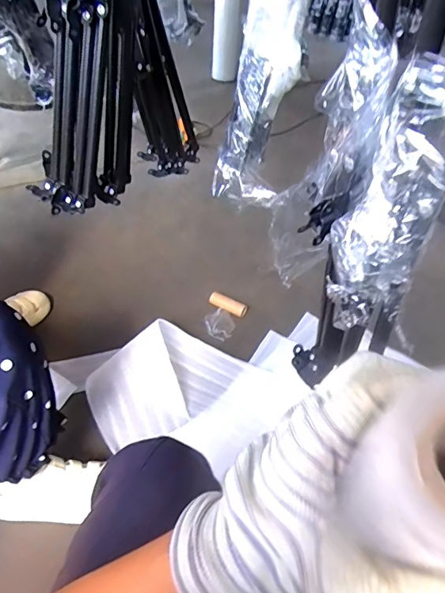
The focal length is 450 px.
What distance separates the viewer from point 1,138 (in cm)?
185.8

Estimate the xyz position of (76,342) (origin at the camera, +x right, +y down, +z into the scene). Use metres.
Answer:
(-0.385, 0.122, 1.186)

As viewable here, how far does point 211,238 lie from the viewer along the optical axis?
4.663 ft

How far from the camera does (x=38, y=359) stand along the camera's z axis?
1.916 feet

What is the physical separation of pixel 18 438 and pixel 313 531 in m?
0.53

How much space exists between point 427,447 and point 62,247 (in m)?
1.33

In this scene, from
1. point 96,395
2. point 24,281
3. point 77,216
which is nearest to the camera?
point 96,395

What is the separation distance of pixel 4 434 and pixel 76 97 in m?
0.42

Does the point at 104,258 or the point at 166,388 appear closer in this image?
the point at 166,388

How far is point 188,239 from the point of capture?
56.11 inches

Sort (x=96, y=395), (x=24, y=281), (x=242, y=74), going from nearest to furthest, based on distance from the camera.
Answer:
(x=242, y=74) < (x=96, y=395) < (x=24, y=281)

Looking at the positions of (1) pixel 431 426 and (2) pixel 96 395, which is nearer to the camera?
(1) pixel 431 426

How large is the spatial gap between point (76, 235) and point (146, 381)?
1.950 feet

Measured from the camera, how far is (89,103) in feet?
1.24

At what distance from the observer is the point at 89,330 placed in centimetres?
122.7

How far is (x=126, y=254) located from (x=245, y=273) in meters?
0.37

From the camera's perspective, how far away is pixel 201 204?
1457 mm

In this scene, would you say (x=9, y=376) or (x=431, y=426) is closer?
(x=431, y=426)

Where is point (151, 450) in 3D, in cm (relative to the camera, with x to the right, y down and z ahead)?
(-6.8, 14.7, 42.8)

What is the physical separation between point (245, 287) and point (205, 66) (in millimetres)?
1429

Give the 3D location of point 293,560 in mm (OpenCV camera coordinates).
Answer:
(27, 100, 169)

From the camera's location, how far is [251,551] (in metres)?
0.18

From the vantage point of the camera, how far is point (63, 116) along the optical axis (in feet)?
1.30
